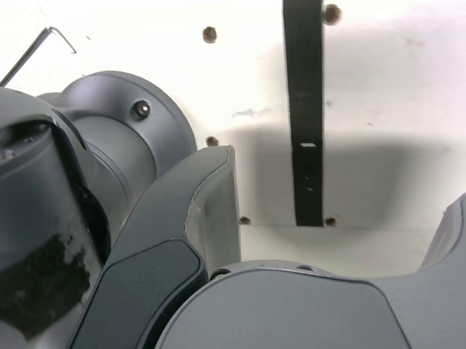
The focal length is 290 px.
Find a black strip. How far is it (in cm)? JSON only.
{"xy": [301, 14], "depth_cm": 14.3}
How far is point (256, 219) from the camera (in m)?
0.223
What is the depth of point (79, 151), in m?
0.122
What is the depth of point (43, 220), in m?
0.107
